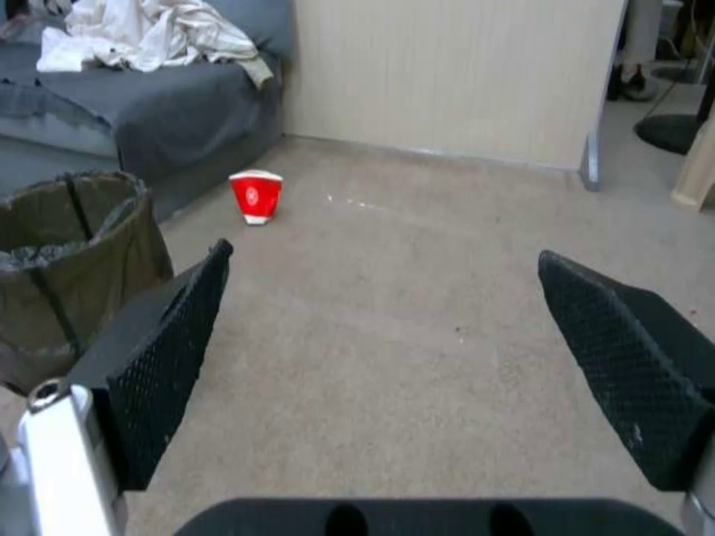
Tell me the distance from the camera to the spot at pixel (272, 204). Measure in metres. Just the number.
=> 1.03
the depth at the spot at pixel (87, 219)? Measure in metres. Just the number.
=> 0.63
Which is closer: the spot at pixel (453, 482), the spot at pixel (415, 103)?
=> spot at pixel (453, 482)
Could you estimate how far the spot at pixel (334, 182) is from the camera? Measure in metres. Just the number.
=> 1.23
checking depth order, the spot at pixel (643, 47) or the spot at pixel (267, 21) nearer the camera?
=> spot at pixel (267, 21)
